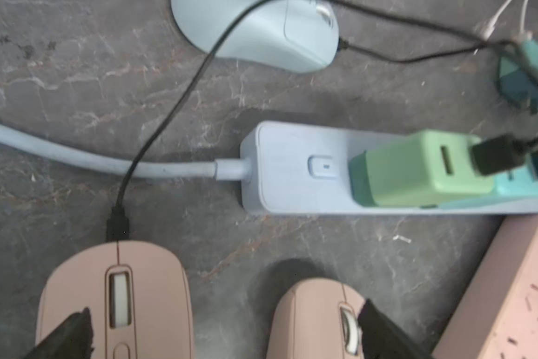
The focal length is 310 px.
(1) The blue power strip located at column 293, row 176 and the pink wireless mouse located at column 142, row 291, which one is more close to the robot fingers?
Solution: Closer one's the pink wireless mouse.
